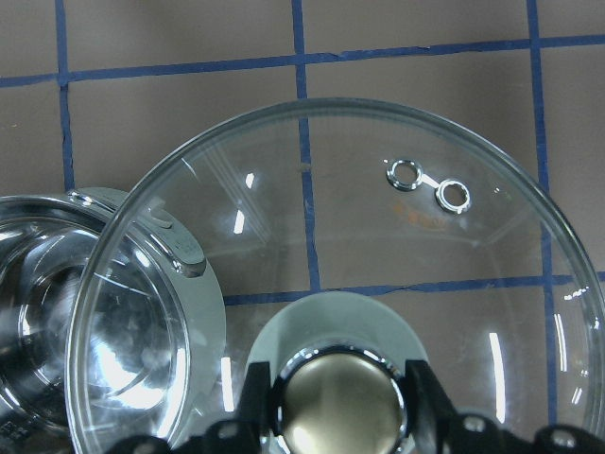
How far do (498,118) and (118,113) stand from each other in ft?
1.257

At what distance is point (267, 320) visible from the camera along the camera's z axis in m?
0.448

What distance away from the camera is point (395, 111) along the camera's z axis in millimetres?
199

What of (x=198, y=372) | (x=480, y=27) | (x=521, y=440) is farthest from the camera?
(x=480, y=27)

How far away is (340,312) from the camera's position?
0.530ft

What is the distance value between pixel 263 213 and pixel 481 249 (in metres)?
0.220

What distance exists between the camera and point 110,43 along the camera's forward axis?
44.5 cm

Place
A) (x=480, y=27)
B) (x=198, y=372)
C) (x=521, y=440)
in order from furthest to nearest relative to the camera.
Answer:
(x=480, y=27) → (x=198, y=372) → (x=521, y=440)

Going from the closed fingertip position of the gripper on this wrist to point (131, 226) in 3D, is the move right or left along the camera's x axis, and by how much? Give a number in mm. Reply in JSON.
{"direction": "left", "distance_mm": 94}

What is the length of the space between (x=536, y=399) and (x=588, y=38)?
0.366 metres

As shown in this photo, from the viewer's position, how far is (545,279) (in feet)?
1.449

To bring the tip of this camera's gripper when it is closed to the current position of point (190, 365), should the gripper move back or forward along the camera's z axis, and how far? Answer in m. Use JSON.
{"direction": "forward", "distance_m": 0.204}

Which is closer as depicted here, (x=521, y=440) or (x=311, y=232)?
(x=521, y=440)

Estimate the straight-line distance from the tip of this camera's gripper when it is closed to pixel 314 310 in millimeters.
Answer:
28

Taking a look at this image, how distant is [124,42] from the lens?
0.445 meters

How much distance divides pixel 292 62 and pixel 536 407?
0.422 meters

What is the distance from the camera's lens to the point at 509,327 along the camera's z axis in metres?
0.444

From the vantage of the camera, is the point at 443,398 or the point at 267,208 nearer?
the point at 443,398

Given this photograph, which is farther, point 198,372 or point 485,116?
point 485,116

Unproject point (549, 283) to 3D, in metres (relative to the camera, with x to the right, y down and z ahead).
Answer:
(0.247, 0.057, 0.442)

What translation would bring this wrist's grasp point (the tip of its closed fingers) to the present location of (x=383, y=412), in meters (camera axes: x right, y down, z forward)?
(0.012, -0.001, -0.026)

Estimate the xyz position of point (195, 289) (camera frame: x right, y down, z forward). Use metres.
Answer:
(-0.092, 0.053, 0.372)

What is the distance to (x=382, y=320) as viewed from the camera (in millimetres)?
162

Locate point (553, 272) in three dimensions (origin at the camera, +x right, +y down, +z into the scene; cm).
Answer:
(25.0, 4.6, 44.2)

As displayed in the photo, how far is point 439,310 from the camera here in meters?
0.445

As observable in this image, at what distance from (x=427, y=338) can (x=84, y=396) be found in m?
0.335

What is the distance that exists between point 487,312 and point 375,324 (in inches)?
12.94
